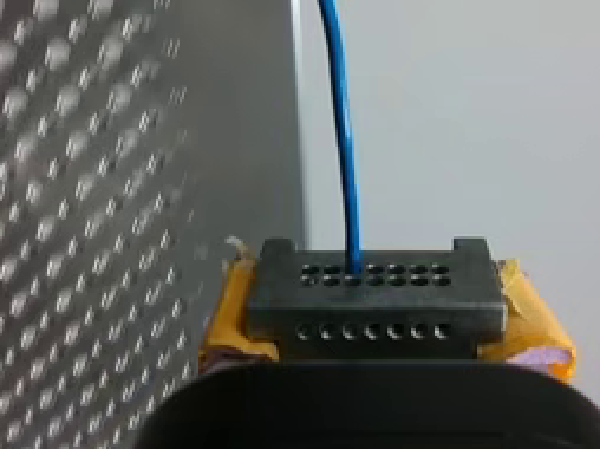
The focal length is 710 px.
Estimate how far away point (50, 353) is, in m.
0.34
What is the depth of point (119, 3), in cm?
27.3
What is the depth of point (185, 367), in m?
0.36
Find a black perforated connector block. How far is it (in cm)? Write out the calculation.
Pixel: (419, 308)
Endpoints: (249, 298), (501, 298)
Size in pixels = 501 - 249 = 252 px
Actual size ~ 4.0 cm
Depth = focal length * actual size / size in pixels = 710 * 4.0 / 252 = 11.3 cm
